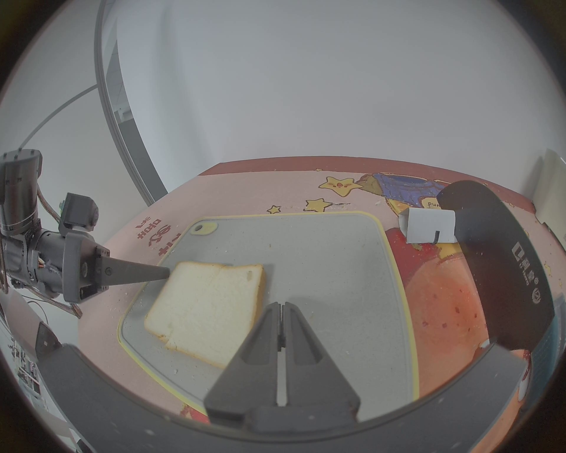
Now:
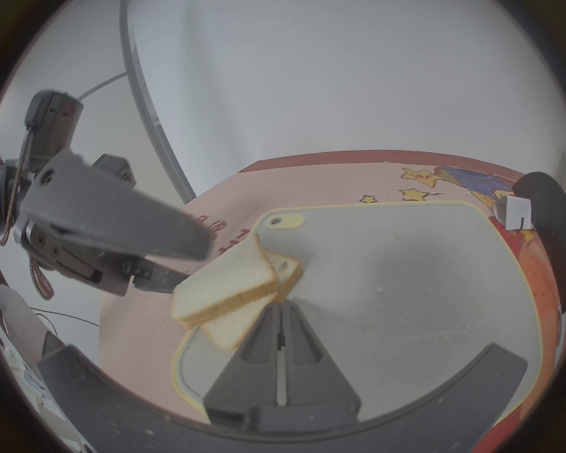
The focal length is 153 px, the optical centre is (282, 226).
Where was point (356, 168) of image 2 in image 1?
[286, 177]
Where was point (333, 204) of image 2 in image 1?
[245, 214]
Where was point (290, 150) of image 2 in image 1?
[245, 154]
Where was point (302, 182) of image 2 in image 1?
[236, 191]
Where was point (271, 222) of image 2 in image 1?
[195, 229]
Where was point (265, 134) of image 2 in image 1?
[223, 139]
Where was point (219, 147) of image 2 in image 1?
[185, 148]
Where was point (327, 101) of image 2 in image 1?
[275, 109]
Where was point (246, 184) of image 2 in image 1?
[197, 189]
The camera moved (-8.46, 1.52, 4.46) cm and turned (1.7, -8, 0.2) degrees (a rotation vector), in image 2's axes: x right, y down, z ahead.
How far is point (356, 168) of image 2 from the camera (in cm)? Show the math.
Same point in image 1: (286, 177)
Lens distortion: too large to triangulate
Depth ~ 24.8 cm
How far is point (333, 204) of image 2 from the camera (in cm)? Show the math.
Same point in image 1: (245, 214)
Lens distortion: small
Corrected for the turn = (245, 214) rotated by (-1.7, 8, -0.2) degrees = (267, 219)
Parallax in x = 267 - 333 = -66 px
Pixels from centre = 267 - 282 = -15 px
Depth = (focal length * move right - pixels from centre * move ahead) / parallax = (153 * (-8.46) - (-15) * 4.46) / (-66) = (-1294.38 - (-66.9)) / (-66) = -1227.48 / (-66) = 18.6 cm
